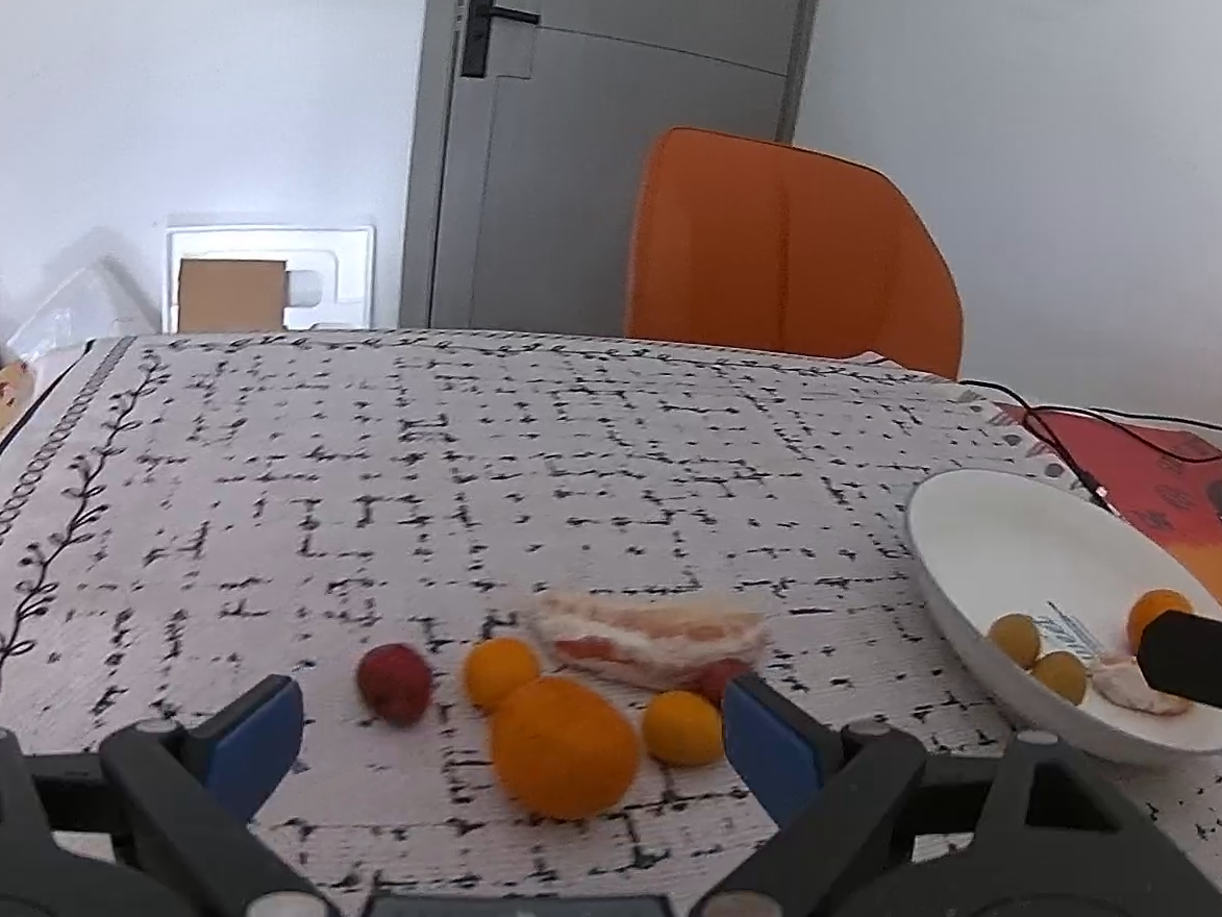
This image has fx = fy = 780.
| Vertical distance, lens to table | 181 millimeters |
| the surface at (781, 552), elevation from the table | 0 millimeters |
